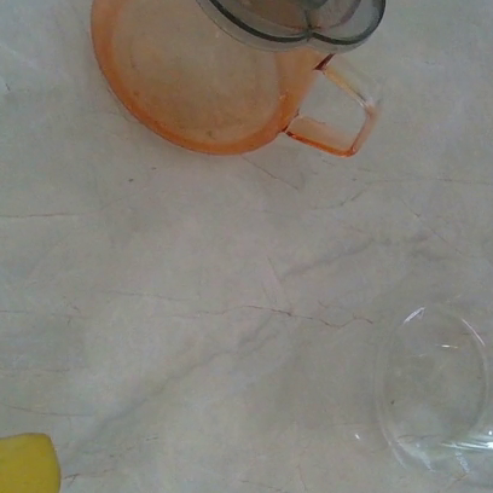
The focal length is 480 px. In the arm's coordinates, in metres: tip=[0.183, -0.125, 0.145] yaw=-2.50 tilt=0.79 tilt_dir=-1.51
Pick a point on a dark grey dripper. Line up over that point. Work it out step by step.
Dark grey dripper: at (291, 6)
Spot straight below the gripper: (147, 408)
Offset right in the picture ≈ 0.019 m
Offset up in the picture ≈ 0.134 m
Picture right, in the arm's axes = (cos(yaw), sin(yaw)) = (cos(-2.50), sin(-2.50)) = (-0.801, -0.598)
Picture up, in the arm's axes = (-sin(yaw), cos(yaw)) = (0.598, -0.801)
Move = offset right × picture right + offset up × picture up = 0.019 × (-0.801, -0.598) + 0.134 × (0.598, -0.801) = (0.065, -0.119) m
Goal = tip + move = (0.183, -0.125) + (0.065, -0.119) = (0.248, -0.244) m
Distance to move = √(0.065² + (-0.119)²) = 0.136 m
Already lined up (within 0.02 m)? 0.136 ≥ 0.02, so no
